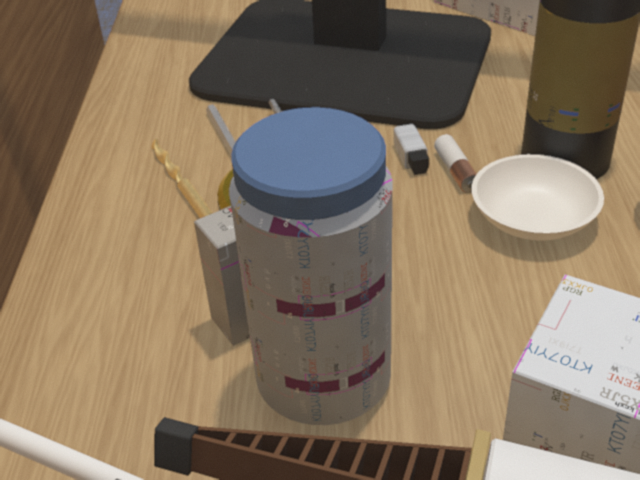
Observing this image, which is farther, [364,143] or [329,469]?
[364,143]

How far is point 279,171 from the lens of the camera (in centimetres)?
35.3

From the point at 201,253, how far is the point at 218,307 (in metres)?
0.033

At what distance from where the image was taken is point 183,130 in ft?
2.131

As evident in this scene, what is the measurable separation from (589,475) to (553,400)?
0.351 feet

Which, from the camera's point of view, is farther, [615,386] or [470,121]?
[470,121]

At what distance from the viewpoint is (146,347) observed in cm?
48.3

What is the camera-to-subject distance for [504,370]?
18.04 inches

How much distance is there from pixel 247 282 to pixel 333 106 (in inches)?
11.22

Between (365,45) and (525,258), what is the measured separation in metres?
0.264

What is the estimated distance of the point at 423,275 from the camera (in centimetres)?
51.7

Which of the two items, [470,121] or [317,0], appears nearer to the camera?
[470,121]

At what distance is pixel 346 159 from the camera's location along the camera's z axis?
35.7cm

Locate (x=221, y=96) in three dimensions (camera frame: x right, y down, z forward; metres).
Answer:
(-0.076, -0.110, 0.671)

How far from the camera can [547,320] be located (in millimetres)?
397

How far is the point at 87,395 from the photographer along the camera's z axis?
1.504 feet

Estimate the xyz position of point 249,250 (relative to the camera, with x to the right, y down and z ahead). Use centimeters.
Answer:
(-3.0, 0.4, 37.2)
